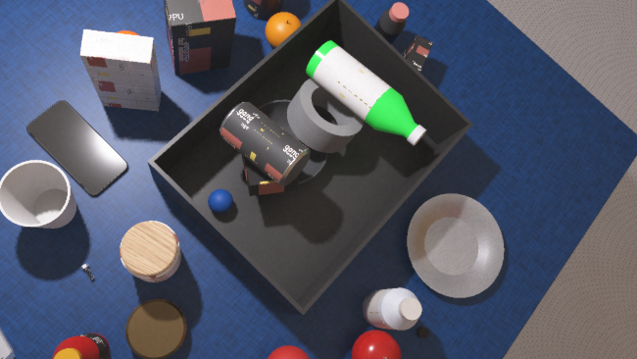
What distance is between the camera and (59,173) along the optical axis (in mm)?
744

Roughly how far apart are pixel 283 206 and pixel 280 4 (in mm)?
347

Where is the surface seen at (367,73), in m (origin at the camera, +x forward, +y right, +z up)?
(0.827, 0.074, 0.159)

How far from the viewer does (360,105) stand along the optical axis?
0.821m

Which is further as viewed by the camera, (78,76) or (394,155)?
(394,155)

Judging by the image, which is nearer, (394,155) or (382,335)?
(382,335)

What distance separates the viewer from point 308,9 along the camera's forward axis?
99.5 cm

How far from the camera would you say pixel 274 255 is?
0.880 meters

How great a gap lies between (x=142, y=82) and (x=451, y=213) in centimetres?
54.8

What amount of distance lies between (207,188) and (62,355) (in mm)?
328

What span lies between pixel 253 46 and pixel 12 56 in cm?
38.5

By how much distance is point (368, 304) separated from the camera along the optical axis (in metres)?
0.864

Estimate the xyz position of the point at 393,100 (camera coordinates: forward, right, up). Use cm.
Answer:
(81.0, 11.0, 11.6)

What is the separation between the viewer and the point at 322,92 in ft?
2.934

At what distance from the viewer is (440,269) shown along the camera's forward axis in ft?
3.064

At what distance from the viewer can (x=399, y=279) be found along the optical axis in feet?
3.014
